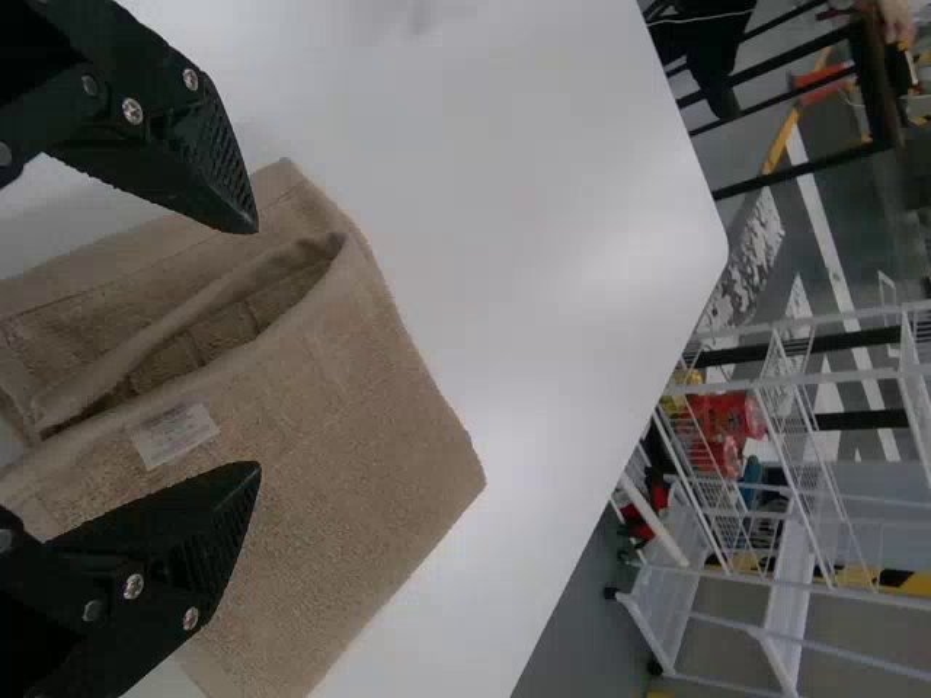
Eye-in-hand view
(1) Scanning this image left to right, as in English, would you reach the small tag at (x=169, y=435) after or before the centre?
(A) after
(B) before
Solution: B
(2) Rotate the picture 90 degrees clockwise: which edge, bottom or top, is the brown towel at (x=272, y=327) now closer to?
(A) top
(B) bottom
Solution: A
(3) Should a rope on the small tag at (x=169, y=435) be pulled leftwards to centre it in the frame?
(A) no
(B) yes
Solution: A
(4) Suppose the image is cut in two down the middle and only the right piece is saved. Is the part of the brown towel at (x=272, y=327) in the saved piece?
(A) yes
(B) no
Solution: B
